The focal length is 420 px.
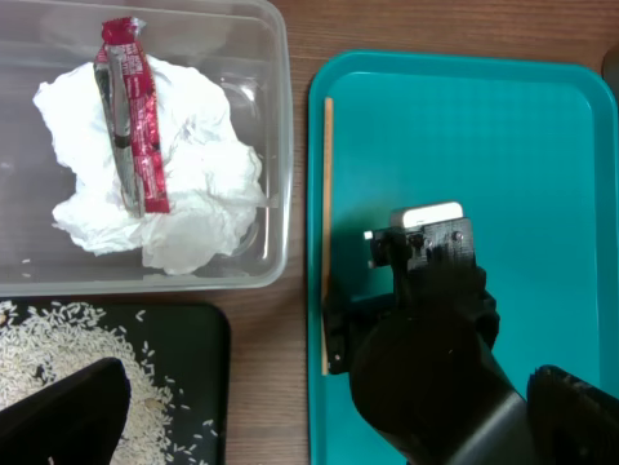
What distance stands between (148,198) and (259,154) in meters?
0.098

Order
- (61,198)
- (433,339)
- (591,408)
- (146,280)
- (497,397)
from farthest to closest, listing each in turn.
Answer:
(61,198) > (146,280) > (433,339) > (497,397) > (591,408)

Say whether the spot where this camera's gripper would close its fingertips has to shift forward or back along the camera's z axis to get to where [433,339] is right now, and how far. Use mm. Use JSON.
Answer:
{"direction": "forward", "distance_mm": 73}

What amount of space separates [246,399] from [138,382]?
0.295ft

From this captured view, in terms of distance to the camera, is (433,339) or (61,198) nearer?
(433,339)

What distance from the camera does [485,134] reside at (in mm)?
394

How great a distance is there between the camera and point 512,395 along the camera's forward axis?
13.5cm

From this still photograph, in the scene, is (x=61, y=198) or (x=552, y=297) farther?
(x=552, y=297)

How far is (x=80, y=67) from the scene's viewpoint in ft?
1.103

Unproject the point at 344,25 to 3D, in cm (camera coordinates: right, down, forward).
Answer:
(3.3, -19.1, 38.4)

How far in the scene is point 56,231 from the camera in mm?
349

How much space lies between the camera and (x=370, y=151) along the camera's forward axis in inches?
15.00

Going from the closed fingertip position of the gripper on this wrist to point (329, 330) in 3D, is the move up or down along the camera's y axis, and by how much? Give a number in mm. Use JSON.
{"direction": "down", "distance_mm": 32}

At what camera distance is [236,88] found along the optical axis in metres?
0.365

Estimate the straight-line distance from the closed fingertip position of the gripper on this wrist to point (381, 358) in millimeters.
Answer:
88

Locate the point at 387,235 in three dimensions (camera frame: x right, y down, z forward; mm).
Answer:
(48, 2, 254)

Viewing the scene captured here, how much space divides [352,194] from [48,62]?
10.83 inches

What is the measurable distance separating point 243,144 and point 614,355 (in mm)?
405

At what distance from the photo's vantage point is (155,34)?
30.3cm

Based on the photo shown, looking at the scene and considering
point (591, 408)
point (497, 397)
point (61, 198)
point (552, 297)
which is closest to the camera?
point (591, 408)

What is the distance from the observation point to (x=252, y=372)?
1.190 ft

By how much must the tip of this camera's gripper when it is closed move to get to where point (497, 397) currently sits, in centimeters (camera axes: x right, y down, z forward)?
(5.9, 2.1, 4.1)

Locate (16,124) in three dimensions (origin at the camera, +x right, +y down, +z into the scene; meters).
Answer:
(-0.237, -0.087, 0.349)

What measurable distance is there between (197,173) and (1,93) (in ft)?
0.580

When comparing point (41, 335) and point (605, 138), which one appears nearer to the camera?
point (41, 335)

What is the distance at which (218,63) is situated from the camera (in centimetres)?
35.7

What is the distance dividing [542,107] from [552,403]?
39.9cm
